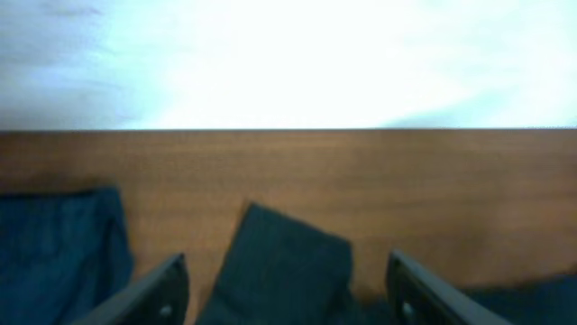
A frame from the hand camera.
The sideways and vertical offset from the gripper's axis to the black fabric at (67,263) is 195mm to the left and 119mm down.
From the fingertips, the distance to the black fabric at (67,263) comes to 258mm.
